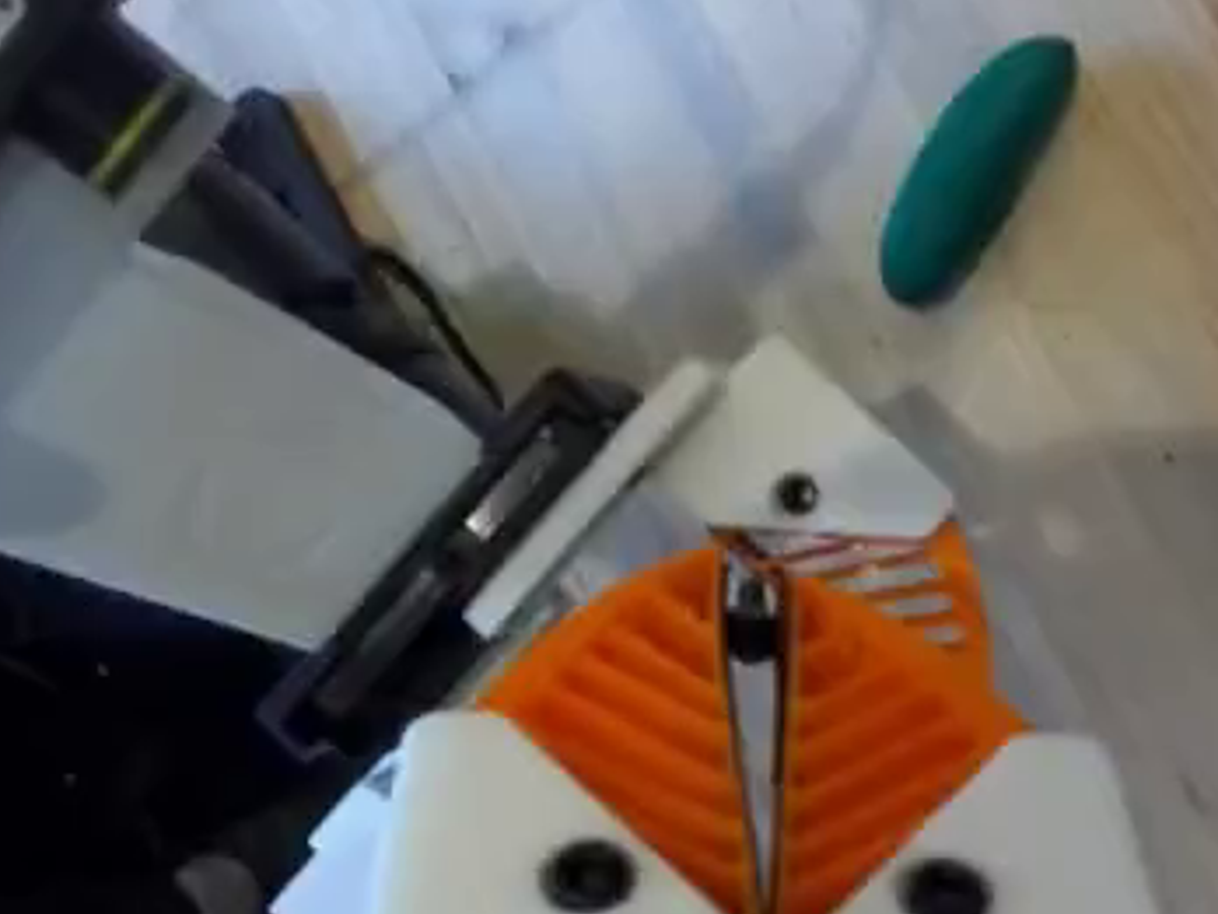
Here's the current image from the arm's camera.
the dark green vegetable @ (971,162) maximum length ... 9 cm
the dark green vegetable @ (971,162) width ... 3 cm
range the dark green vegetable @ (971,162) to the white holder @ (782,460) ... 17 cm
